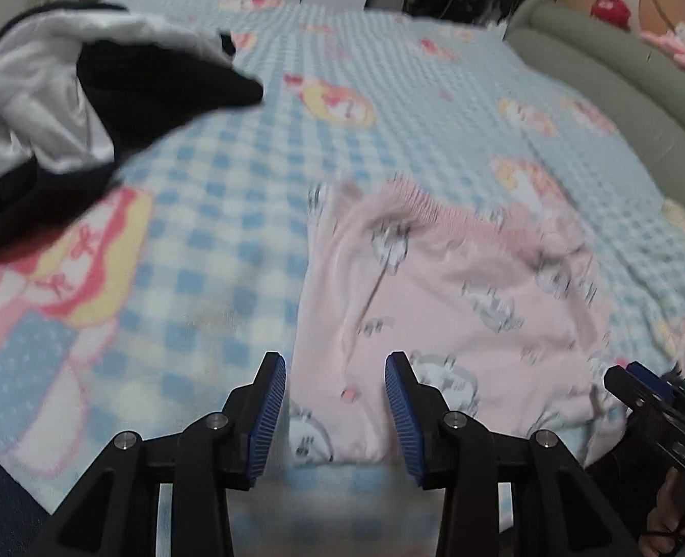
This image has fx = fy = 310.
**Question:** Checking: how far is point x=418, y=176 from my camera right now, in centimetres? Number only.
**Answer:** 27.5

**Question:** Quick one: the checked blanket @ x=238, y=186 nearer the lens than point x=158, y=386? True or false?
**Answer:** false

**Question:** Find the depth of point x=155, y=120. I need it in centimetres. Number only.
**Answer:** 20.4

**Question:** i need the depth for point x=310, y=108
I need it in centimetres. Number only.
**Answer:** 30.6

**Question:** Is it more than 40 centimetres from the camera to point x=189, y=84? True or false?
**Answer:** false

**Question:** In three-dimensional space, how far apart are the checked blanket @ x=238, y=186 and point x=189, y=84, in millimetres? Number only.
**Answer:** 129

